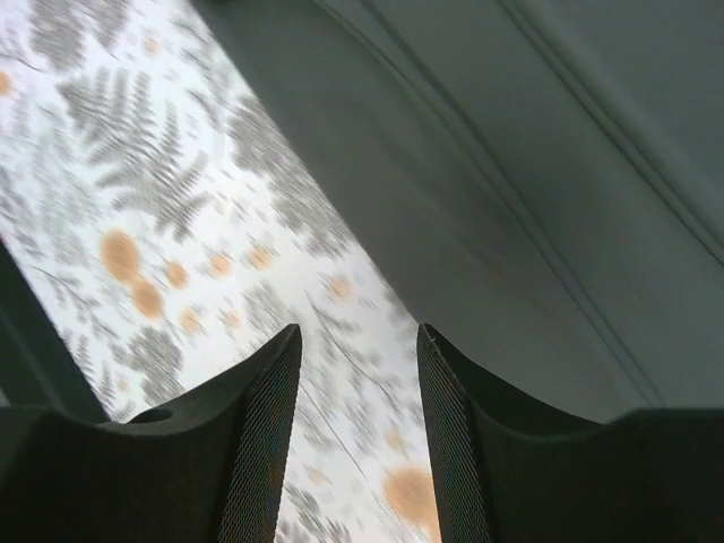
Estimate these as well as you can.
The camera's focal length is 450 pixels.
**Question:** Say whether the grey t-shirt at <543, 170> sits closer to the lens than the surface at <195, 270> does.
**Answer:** Yep

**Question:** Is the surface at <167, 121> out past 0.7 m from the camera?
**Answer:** Nope

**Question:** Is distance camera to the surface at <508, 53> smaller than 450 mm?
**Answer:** Yep

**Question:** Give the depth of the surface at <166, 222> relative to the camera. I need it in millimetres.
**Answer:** Close to 331 mm.

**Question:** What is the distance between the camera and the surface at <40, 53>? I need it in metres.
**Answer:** I'd say 0.340 m.

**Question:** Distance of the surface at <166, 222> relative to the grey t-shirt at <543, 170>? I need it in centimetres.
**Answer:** The distance is about 26.1 cm.

